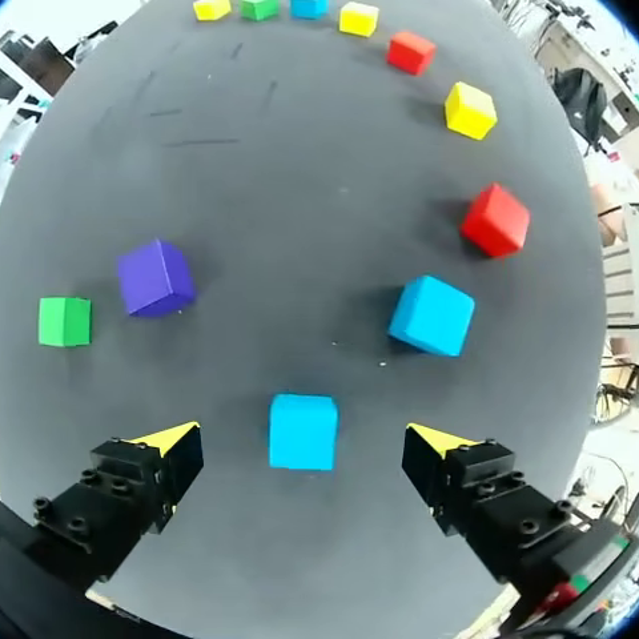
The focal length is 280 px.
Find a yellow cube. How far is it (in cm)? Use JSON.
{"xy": [470, 112], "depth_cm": 12.4}
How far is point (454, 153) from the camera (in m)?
0.149
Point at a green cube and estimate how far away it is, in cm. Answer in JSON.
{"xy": [65, 316], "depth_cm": 12.8}
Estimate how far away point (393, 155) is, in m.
0.150
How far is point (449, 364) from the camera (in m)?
0.147
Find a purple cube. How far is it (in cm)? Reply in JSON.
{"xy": [157, 286], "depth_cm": 12.2}
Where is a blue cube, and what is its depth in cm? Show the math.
Position in the image: (302, 420)
Opposite edges: (270, 431), (336, 431)
Apparent size = 336 - 270 = 66 px
Actual size ≈ 2.9 cm
Depth = focal length · actual size / apparent size = 280 · 2.9 / 66 = 12.3 cm
